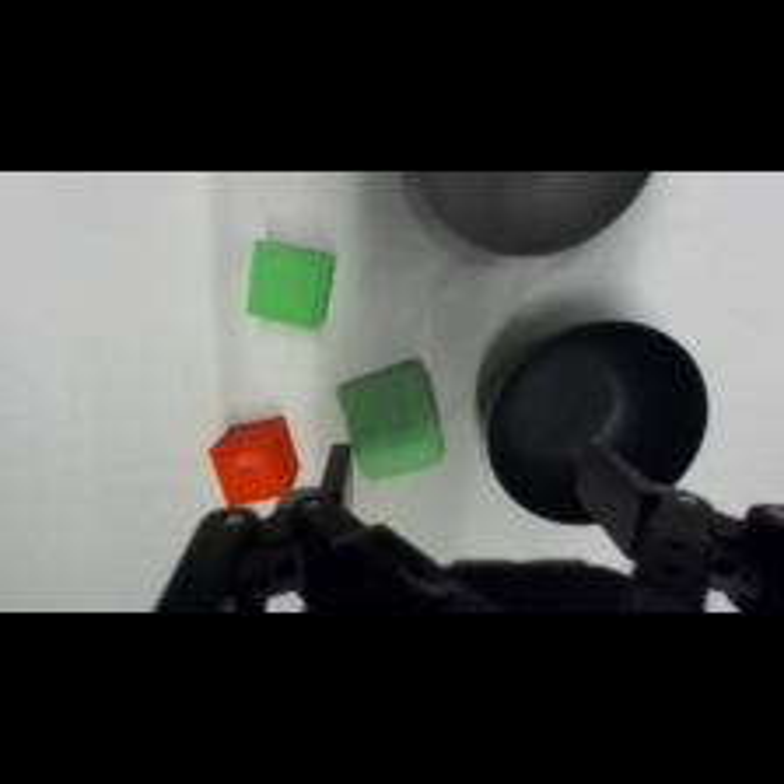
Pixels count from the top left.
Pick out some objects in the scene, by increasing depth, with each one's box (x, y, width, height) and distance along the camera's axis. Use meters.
- green cube: [248, 242, 88, 87]; 0.314 m
- black bowl: [420, 172, 231, 84]; 0.345 m
- red cube: [210, 416, 91, 92]; 0.356 m
- green cube: [340, 360, 104, 120]; 0.360 m
- black bowl: [486, 322, 221, 203]; 0.382 m

